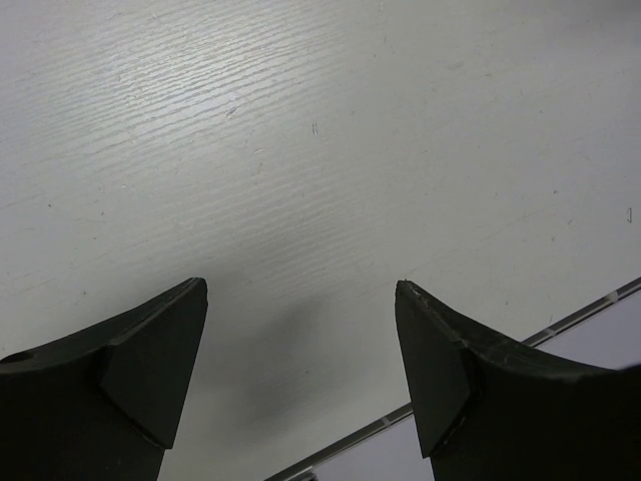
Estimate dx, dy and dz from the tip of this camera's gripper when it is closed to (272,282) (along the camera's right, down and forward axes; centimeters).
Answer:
(-1.9, 0.6, 9.2)

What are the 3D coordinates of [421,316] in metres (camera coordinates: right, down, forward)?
(0.031, 0.020, 0.111)

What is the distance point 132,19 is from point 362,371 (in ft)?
0.813

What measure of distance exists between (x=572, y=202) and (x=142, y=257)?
0.302 meters

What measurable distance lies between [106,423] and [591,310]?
1.176 feet

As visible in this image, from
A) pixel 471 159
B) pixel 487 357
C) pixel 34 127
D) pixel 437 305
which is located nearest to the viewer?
pixel 487 357

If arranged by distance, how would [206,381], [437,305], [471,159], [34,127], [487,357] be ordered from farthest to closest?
[471,159] → [206,381] → [34,127] → [437,305] → [487,357]

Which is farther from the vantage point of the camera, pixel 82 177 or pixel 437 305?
pixel 82 177

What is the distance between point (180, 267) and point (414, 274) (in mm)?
150

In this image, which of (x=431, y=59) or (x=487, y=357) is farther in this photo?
(x=431, y=59)

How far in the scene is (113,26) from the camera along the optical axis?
197 mm

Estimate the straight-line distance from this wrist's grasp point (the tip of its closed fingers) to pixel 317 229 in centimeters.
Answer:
9.8

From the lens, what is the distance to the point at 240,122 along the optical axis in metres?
0.221

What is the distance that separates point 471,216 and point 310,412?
173 mm

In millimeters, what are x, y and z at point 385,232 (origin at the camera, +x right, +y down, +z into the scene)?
(47, -7, 256)

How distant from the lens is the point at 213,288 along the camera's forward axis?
0.763ft

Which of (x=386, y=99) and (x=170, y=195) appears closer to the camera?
(x=170, y=195)

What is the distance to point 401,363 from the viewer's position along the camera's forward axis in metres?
0.276

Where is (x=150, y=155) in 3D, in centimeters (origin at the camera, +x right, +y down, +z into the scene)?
(-8.8, -4.8, 21.2)

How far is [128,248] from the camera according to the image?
21.7 centimetres

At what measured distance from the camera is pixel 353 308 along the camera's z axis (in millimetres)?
259

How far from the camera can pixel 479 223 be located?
0.899ft

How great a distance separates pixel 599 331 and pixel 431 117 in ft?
0.755

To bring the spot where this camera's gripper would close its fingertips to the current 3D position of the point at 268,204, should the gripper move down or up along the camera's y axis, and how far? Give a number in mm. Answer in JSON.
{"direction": "up", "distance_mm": 40}

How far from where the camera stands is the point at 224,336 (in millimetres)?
239

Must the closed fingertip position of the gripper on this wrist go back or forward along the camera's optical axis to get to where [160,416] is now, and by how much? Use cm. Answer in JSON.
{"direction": "back", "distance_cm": 4.1}

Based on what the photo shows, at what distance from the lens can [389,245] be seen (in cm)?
25.8
